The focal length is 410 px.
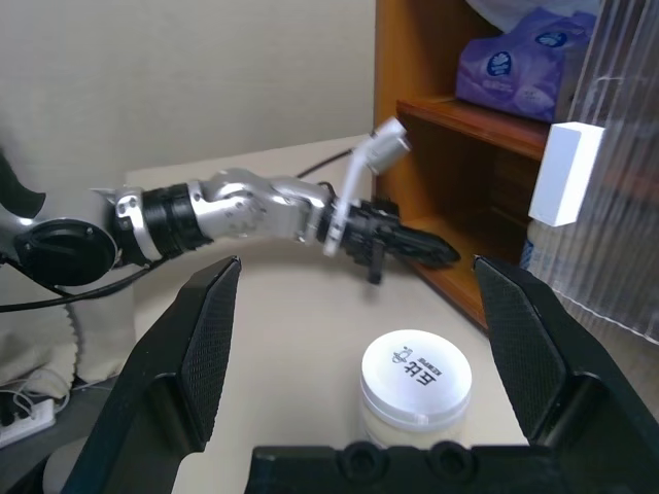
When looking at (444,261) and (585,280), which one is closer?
(585,280)

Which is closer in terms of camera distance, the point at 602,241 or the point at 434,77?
the point at 602,241

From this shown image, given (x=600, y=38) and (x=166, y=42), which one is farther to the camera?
(x=166, y=42)

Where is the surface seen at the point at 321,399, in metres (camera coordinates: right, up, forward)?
(-0.001, -0.110, 0.288)

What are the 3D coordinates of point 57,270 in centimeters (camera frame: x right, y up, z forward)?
(-19.2, -1.8, 28.9)

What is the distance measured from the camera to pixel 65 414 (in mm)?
979

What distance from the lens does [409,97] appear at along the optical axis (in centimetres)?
37.6

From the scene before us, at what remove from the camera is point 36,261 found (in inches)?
11.05

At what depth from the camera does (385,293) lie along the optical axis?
397 mm

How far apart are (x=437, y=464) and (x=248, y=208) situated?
11.72 inches

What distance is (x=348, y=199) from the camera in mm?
351

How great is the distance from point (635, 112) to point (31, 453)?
119.8cm

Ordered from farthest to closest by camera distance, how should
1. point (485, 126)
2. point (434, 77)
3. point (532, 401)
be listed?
point (434, 77) → point (485, 126) → point (532, 401)

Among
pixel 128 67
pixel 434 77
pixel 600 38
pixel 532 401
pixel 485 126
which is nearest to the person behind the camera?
pixel 532 401

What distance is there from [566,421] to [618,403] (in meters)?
0.011

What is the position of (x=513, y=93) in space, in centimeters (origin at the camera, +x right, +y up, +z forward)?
(14.4, 11.6, 30.6)

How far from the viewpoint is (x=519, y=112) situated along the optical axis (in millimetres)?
306

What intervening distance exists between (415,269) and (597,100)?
0.800 feet

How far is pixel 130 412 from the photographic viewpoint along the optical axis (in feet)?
0.204

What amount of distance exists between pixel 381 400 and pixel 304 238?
20.1 centimetres

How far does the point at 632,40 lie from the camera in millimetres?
187

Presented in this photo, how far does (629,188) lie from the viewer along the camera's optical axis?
0.678 ft

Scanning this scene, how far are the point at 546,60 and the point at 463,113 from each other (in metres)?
0.065
